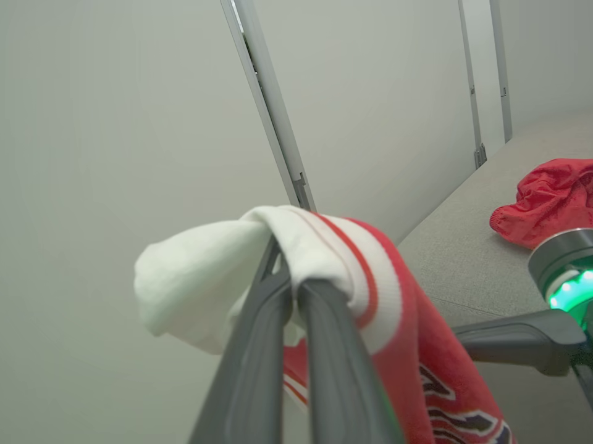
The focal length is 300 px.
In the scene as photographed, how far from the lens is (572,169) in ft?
1.300

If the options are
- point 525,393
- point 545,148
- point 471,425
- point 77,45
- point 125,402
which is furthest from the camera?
point 545,148

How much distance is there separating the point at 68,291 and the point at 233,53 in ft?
1.751

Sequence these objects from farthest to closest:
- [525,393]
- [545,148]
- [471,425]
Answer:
[545,148], [525,393], [471,425]

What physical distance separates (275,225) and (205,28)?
2.074 feet

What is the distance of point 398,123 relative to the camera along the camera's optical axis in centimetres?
101.4

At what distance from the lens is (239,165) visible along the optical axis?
65.5cm

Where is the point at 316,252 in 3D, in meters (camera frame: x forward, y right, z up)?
(0.081, 0.006, -0.008)

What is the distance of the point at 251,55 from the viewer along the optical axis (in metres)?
0.650

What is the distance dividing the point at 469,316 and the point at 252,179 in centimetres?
48.5

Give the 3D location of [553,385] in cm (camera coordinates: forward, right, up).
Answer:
(34.3, 30.5, -19.4)

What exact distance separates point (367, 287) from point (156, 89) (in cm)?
58.3

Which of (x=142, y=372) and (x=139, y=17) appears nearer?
(x=139, y=17)

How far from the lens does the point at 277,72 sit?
2.256ft

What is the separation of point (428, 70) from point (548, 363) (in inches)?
48.51

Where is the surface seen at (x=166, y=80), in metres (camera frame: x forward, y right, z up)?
(0.540, -0.235, 0.258)

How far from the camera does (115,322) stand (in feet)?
1.738

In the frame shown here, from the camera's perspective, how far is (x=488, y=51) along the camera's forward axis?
1232 mm

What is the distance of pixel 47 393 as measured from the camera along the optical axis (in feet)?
1.555

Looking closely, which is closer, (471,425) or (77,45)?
(471,425)

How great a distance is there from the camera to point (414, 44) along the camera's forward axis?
3.377 ft

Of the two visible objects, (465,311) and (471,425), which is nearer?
(471,425)

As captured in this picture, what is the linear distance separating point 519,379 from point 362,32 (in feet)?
2.949
